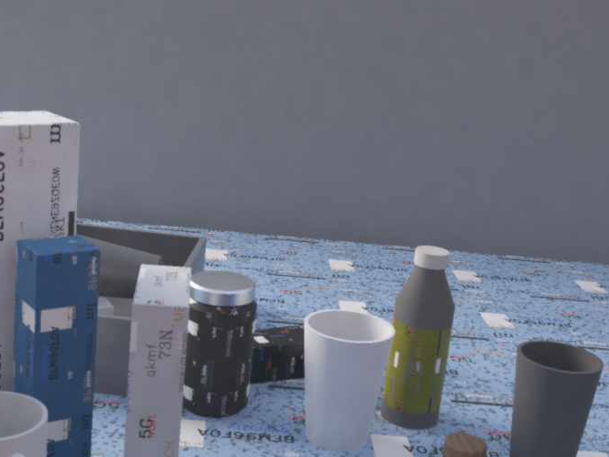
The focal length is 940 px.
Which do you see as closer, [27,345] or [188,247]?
[27,345]

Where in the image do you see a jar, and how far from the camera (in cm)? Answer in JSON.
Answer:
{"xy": [219, 344], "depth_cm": 81.2}

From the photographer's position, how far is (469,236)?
1.47m

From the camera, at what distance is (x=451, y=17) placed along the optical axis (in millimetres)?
1383

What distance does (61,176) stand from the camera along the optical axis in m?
0.67

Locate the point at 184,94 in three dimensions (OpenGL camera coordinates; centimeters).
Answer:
(-17.9, 19.9, -139.4)

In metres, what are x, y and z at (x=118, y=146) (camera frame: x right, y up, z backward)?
(-0.281, 0.124, -1.409)

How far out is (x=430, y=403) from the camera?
85.5cm

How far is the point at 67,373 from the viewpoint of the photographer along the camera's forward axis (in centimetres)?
66.1

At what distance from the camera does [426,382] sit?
0.85 m

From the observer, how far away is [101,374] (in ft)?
2.80

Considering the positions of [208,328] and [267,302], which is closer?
[208,328]

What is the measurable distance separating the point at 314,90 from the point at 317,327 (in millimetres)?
645

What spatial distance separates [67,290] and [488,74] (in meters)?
0.92

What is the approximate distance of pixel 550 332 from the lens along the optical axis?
1.15 metres

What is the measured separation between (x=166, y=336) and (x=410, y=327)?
0.27 metres

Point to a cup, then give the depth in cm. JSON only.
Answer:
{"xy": [343, 375], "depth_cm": 77.5}

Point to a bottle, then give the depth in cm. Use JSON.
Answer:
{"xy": [420, 344], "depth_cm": 83.7}

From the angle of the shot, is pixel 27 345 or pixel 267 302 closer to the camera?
pixel 27 345

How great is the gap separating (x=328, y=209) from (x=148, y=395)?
0.83 meters
